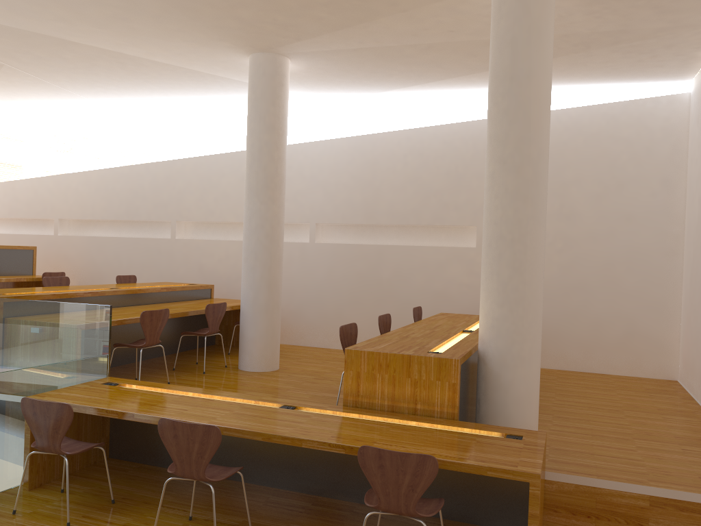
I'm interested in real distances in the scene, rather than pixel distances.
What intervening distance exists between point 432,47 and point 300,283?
3.62m

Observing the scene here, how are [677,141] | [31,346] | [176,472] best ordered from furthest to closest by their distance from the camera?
[677,141]
[31,346]
[176,472]

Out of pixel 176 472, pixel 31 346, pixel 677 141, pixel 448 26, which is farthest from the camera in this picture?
pixel 677 141

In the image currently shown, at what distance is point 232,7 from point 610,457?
4.48m

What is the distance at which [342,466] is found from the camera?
395cm

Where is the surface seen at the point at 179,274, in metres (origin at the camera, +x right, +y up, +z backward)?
(-2.47, -0.17, -8.77)

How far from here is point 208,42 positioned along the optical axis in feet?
19.8

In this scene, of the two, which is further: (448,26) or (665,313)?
(665,313)

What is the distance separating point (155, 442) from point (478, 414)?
92.4 inches

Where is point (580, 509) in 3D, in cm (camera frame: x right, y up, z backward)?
(133, -142, -349)

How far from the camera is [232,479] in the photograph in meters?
4.23

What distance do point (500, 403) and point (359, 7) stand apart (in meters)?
3.23

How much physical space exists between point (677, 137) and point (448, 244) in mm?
2790

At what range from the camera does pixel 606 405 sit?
5286mm

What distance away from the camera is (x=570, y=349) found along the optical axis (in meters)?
6.96

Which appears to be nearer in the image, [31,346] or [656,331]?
[31,346]

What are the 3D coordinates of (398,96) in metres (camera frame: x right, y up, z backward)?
(0.60, 2.07, -7.55)

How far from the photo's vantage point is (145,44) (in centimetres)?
632

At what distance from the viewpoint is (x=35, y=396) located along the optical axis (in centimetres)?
393

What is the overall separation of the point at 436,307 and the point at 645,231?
8.21 feet

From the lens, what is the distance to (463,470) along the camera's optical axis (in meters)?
2.96

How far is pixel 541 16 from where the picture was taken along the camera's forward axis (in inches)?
159

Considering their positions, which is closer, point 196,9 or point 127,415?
point 127,415
